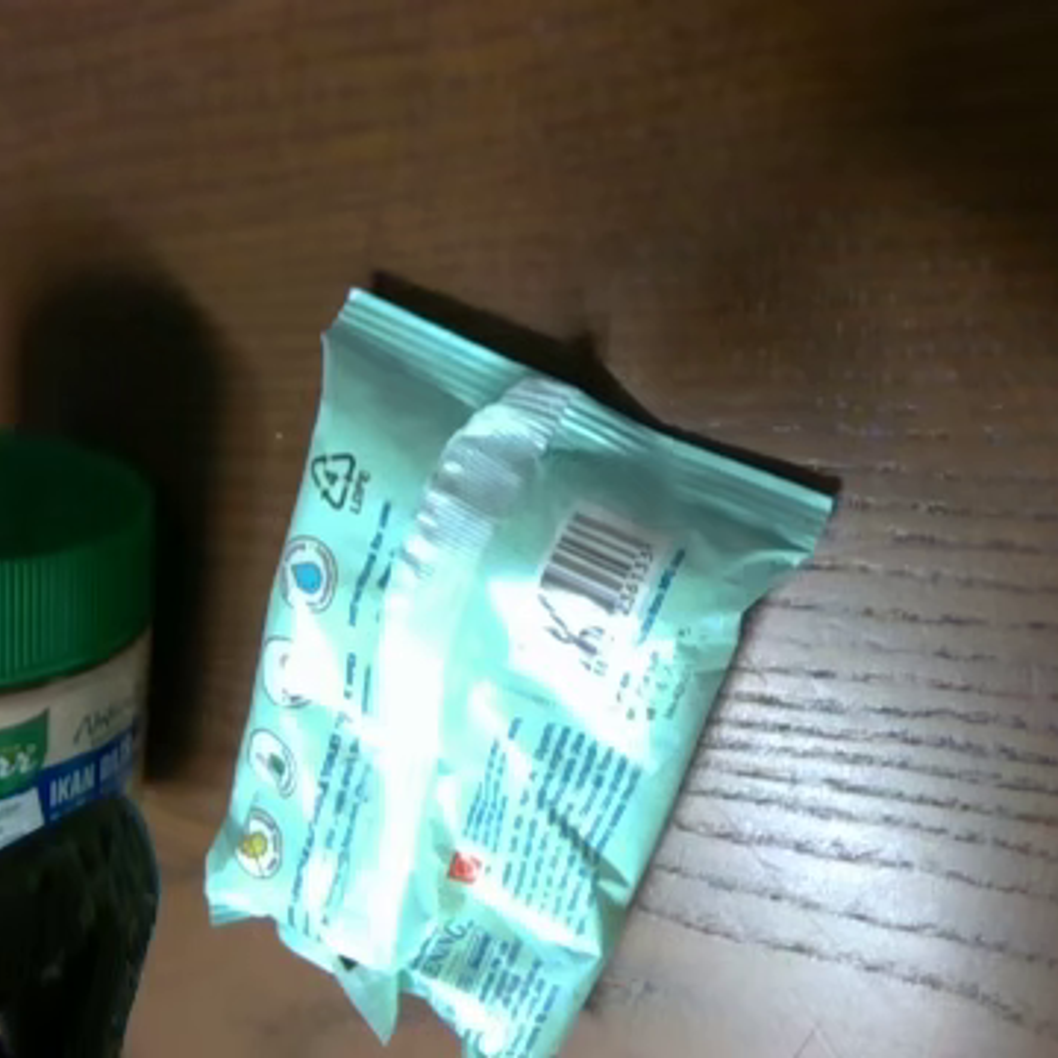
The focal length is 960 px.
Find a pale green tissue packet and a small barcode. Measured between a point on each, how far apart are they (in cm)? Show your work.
Pale green tissue packet: at (530, 559), depth ≈ 14.0 cm
Small barcode: at (603, 553), depth ≈ 13.9 cm
Offset in the image plane ≈ 1.1 cm
Depth offset = 14.0 − 13.9 = 0.1 cm
Total distance = √(offset in the image plane² + depth offset²) = √(1.1² + 0.1²) = 1.1 cm
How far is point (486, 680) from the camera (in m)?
0.15
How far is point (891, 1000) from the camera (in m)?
0.16
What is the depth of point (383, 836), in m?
0.16
